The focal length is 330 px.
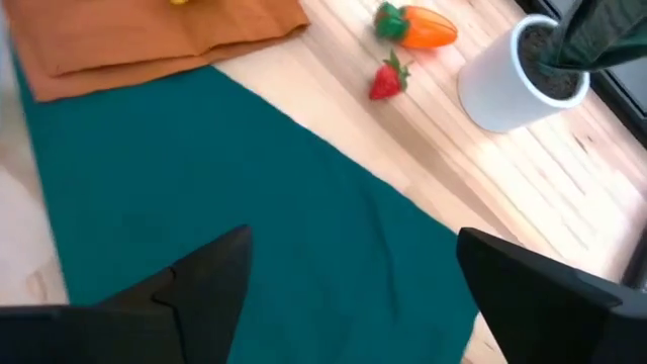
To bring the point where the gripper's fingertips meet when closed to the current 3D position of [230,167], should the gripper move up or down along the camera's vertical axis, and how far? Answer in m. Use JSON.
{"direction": "up", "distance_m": 0.033}

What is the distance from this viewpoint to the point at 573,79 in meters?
0.32

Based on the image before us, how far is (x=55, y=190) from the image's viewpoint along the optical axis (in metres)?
0.23

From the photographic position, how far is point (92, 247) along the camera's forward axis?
235 millimetres

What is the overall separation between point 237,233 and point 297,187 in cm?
19.0

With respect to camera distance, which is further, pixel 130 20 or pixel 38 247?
pixel 130 20

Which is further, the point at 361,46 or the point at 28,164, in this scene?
the point at 361,46

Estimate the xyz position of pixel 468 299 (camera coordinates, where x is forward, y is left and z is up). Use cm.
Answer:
(31.3, -14.2, -11.0)

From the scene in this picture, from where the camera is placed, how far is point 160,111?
0.27m

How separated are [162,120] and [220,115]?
4.6cm

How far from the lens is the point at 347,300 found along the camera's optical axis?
0.28 meters

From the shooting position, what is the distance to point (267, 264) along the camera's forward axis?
10.54 inches

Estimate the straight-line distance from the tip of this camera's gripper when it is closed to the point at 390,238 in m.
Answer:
0.20

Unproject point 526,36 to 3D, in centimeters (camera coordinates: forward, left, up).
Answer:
(30.8, -19.4, 14.0)

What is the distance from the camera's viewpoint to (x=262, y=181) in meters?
0.28

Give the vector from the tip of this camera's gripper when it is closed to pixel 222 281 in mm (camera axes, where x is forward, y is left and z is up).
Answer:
(-29, 34, -5)

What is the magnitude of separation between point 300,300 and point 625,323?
23.5 cm

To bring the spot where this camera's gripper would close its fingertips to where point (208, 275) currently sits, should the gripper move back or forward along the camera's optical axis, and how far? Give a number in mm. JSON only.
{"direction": "back", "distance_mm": 38}

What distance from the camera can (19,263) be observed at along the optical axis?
224mm

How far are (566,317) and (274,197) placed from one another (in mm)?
231

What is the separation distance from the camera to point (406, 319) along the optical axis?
29.2cm

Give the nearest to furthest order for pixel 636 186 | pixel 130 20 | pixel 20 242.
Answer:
pixel 20 242 < pixel 130 20 < pixel 636 186

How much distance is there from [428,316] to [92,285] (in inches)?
10.72

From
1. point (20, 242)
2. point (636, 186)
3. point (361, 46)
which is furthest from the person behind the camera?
point (636, 186)

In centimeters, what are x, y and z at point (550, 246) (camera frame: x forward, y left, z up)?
(36.2, -25.6, -6.9)

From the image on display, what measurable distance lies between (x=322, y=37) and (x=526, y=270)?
0.30 metres

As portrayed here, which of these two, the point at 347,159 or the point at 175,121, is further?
the point at 347,159
